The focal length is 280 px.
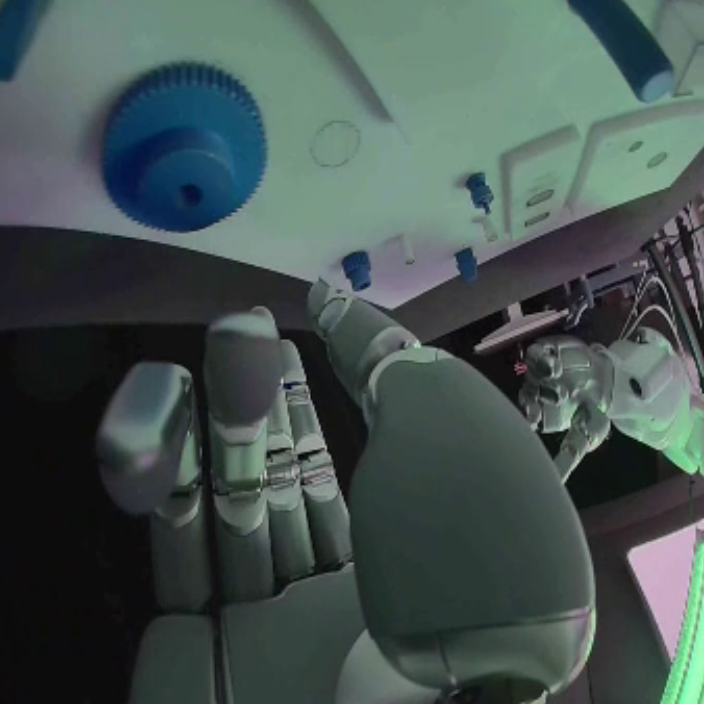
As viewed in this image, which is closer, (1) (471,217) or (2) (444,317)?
(1) (471,217)

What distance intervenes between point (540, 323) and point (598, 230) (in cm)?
134.1

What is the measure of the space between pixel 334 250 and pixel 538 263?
1.137ft

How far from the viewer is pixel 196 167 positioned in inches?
2.85

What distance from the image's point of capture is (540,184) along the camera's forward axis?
163mm

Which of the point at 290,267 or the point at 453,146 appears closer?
the point at 453,146

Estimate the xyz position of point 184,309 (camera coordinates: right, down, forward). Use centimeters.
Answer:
(-12.7, -2.9, 19.4)

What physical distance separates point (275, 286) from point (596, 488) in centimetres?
354.7

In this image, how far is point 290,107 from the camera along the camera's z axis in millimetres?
91

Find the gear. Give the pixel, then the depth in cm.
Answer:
(184, 142), 6.5 cm

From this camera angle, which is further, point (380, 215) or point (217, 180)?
point (380, 215)

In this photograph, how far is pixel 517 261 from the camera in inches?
13.50

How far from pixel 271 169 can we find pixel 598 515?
349.9 cm

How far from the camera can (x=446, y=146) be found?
0.431ft

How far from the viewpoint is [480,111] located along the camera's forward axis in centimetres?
11.0

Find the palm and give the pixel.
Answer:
(286,680)

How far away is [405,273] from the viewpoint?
0.282 m

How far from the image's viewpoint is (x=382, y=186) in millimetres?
151

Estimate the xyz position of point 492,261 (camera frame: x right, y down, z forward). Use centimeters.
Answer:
(17.2, -9.4, 31.9)
